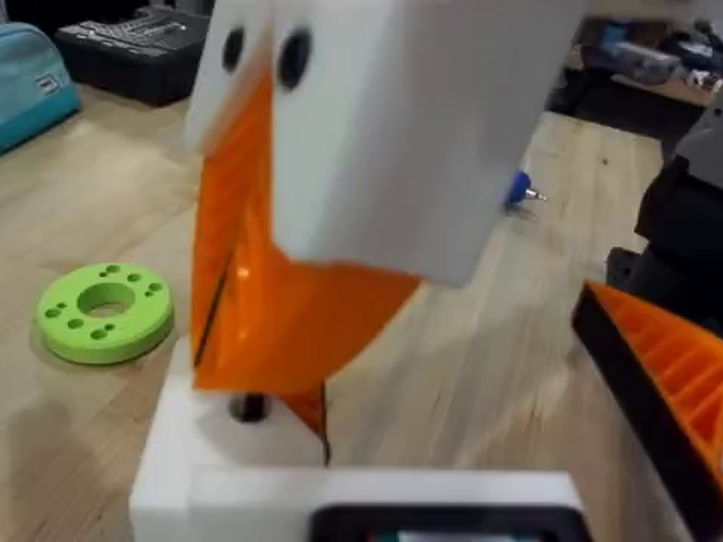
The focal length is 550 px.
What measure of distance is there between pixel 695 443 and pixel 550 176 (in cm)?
64.5

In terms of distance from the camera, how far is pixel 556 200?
64.9cm

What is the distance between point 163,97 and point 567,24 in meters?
0.68

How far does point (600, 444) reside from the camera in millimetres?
372

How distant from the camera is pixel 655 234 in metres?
0.41

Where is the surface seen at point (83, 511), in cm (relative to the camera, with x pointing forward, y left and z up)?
(27.3, 14.4, -12.4)

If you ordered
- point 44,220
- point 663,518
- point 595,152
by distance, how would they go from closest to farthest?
point 663,518
point 44,220
point 595,152

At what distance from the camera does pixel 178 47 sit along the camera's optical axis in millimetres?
694

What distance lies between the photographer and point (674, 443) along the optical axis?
10.2cm

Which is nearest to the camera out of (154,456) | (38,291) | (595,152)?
(154,456)

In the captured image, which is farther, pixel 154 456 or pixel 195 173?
pixel 195 173

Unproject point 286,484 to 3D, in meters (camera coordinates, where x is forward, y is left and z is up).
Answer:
(0.097, 0.013, -0.038)

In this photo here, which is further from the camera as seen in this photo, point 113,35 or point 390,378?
point 113,35

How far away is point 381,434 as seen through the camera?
0.35 metres

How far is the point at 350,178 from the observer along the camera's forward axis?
0.279 ft

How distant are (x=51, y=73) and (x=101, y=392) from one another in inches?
17.50

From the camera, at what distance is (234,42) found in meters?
0.14

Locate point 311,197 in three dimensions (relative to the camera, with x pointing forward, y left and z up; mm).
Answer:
(88, 8, 12)

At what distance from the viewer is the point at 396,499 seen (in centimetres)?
9.5

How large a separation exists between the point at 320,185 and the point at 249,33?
70mm

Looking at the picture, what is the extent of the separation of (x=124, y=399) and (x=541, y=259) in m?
0.39

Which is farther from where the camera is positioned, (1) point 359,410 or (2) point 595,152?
(2) point 595,152

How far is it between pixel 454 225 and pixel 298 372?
4.7 cm
